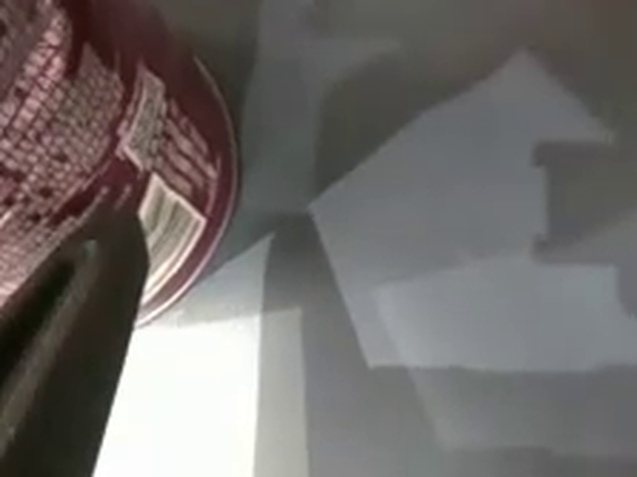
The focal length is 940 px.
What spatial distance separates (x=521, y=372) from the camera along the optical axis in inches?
7.53

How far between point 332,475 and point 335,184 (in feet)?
0.200

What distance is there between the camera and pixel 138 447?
0.193m

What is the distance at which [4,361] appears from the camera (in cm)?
9.8

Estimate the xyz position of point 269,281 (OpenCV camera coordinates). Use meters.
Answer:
(-0.009, 0.009, 0.198)

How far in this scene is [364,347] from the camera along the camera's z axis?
19.4cm

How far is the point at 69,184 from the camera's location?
129 mm

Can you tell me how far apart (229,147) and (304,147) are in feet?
0.059

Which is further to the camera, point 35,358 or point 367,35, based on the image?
point 367,35

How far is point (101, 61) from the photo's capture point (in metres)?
0.125

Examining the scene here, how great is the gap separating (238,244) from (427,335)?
44 mm

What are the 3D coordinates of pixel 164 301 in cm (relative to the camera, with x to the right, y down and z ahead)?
(-3.0, 1.2, 18.9)

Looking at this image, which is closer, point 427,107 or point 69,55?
point 69,55

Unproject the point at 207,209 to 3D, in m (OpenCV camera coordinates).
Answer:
(-0.020, -0.005, 0.182)

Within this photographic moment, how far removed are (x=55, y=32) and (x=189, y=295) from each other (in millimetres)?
93

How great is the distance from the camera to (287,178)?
20.3cm

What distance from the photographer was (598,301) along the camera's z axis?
0.193 metres

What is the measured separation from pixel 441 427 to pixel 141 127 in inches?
3.49

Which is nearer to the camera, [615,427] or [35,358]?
[35,358]

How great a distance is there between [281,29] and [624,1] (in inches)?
3.05

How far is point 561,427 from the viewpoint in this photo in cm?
18.8
